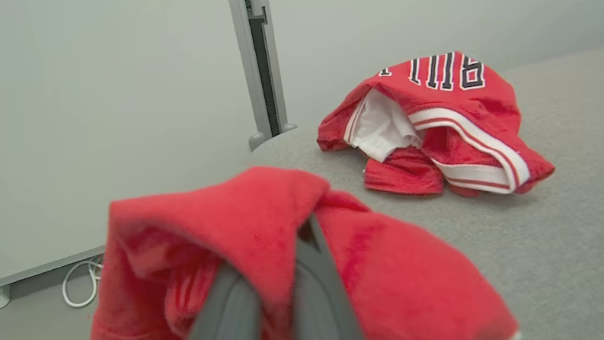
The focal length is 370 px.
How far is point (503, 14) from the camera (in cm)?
86.5
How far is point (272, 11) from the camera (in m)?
0.721
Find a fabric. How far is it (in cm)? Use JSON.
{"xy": [434, 107], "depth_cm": 32.2}
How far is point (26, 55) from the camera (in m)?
0.636
